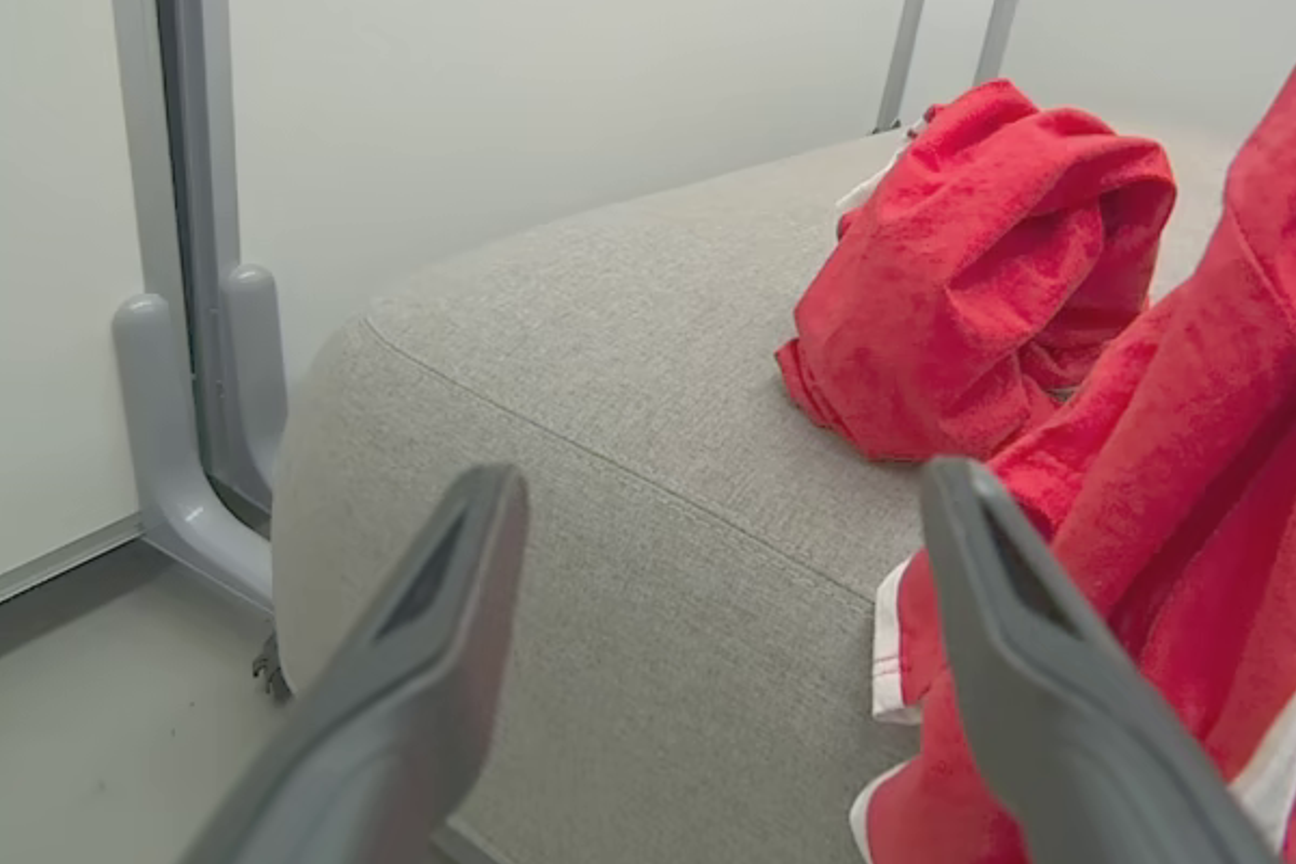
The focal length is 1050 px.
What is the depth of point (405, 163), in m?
0.827
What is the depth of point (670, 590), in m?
0.392
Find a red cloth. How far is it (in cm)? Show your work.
Location: (962, 312)
Edge pixels: (844, 436), (1106, 129)
Span in pixels = sqrt((1106 - 844)**2 + (436 - 129)**2) = 404 px
Actual span ~ 14.2 cm
Distance = focal length * actual span / span in pixels = 1050 * 14.2 / 404 = 36.9 cm
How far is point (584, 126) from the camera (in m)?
0.993
